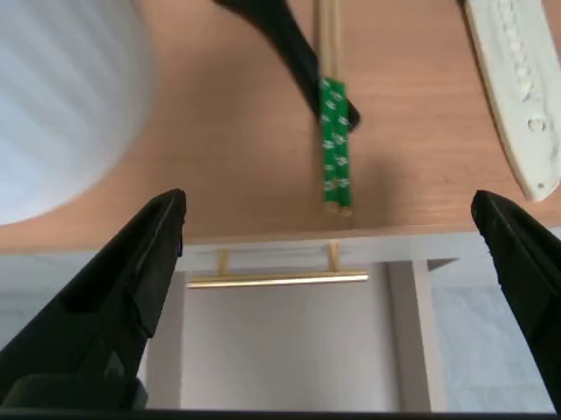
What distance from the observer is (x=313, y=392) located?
565 mm

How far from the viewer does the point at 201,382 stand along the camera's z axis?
573 millimetres

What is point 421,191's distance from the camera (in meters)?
0.24

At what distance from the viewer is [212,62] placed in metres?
0.26

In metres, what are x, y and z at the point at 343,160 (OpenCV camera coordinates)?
(0.039, -0.031, 0.233)

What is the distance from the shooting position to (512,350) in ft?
3.00

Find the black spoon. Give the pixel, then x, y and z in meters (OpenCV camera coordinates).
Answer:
[281,47], at (0.001, -0.109, 0.255)

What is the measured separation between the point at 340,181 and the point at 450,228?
73 mm

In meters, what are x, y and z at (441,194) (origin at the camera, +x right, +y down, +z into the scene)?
(0.101, -0.010, 0.235)

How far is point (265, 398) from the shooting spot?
567 millimetres

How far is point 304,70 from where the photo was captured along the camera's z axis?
0.814ft

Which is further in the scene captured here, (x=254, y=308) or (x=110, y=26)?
(x=254, y=308)

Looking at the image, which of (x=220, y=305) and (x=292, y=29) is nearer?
(x=292, y=29)

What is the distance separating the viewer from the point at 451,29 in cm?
26.7

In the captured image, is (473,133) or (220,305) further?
(220,305)

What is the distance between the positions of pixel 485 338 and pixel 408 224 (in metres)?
0.87

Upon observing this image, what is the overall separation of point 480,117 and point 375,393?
1.498 feet

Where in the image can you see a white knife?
(521, 95)

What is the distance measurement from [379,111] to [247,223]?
0.12 m
